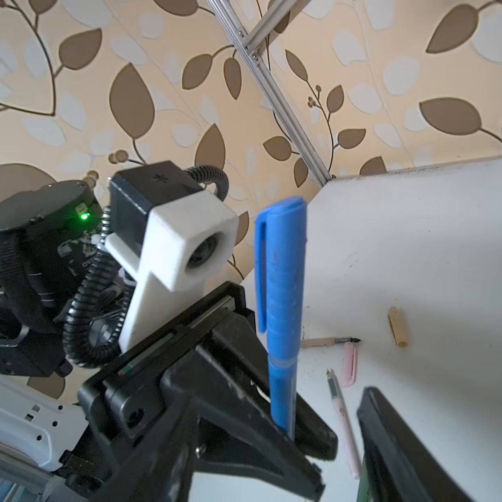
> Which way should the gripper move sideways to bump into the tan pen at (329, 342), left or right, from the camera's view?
right
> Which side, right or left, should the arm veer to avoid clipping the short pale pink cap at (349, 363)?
left
